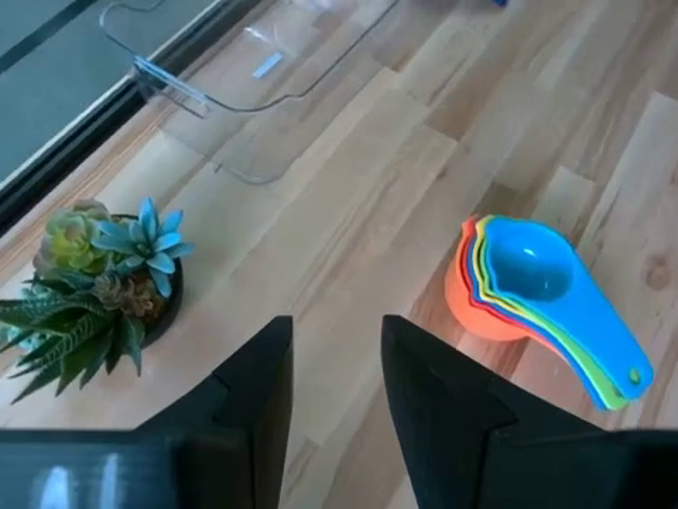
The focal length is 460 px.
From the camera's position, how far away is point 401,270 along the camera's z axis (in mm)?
383

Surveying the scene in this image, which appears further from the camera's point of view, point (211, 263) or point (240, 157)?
point (240, 157)

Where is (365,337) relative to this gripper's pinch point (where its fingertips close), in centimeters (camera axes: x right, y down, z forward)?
(1.8, 4.4, 24.7)

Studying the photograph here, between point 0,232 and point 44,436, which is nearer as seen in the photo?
point 44,436

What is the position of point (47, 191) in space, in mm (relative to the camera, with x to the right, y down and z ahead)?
(-261, -56, 387)

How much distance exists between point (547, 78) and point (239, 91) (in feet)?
1.041

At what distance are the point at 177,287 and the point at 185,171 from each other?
144 mm

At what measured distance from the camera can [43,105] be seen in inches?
60.35

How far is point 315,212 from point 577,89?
1.003 feet

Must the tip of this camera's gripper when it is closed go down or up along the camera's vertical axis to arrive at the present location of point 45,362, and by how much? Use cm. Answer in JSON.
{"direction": "down", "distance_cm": 3.7}

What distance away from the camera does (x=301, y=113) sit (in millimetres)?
448

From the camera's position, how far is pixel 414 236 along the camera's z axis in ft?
1.305

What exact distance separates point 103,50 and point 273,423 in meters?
1.987

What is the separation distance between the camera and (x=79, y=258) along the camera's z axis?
283 mm

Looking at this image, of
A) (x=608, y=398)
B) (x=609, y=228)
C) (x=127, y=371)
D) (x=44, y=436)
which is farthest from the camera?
(x=609, y=228)

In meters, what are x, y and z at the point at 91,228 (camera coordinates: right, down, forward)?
(-0.165, -0.017, 0.291)

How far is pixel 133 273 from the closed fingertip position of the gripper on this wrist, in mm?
205

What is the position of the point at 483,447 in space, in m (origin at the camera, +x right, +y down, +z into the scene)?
(0.019, 0.025, 0.062)

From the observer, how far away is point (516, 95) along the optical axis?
0.477 metres

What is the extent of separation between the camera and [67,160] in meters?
0.393

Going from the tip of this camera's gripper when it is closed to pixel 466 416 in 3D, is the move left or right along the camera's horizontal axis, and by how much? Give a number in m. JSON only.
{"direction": "right", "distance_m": 0.017}

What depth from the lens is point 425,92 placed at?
47.1 cm

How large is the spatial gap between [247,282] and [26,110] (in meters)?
1.628

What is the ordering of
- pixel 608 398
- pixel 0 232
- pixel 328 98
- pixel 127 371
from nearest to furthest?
pixel 608 398 → pixel 127 371 → pixel 0 232 → pixel 328 98

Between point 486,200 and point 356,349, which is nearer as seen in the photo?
point 356,349

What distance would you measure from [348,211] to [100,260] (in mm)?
206

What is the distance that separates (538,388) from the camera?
0.350 m
